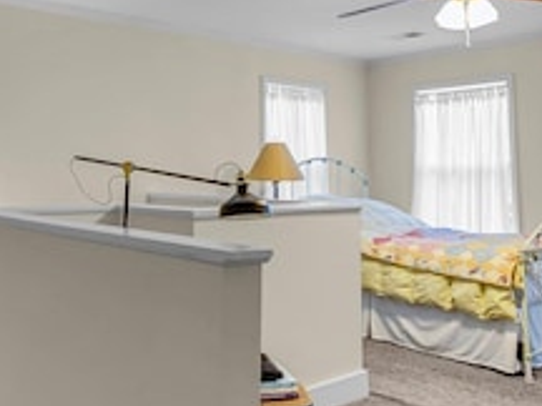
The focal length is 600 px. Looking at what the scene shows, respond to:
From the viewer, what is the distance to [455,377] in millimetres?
4240

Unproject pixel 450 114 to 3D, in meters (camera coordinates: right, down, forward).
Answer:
(1.58, -0.85, 6.28)

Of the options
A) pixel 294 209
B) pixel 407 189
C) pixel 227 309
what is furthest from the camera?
pixel 407 189

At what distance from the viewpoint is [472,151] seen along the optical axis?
6215mm

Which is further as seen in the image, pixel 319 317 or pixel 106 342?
pixel 319 317

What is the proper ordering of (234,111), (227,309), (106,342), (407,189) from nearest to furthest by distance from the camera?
1. (227,309)
2. (106,342)
3. (234,111)
4. (407,189)

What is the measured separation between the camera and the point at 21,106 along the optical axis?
3.63 metres

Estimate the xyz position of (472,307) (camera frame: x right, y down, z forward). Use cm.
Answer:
(124, 69, 439)

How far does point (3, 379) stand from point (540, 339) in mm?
3575

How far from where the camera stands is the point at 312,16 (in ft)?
15.1

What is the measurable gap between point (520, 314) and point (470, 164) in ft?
7.41

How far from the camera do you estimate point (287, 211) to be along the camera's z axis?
327 cm

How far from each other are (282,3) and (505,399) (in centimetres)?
279

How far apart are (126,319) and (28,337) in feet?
1.96

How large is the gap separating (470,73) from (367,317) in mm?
2579

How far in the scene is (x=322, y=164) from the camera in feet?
20.4

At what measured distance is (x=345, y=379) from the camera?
11.8 ft

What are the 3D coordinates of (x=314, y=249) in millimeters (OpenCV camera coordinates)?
(187, 252, 3411)

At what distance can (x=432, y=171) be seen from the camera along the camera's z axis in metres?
6.37

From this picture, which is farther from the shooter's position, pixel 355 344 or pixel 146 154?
pixel 146 154

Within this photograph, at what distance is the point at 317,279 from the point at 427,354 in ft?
5.57

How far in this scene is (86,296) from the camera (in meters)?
1.57

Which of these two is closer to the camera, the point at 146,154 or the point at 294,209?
the point at 294,209
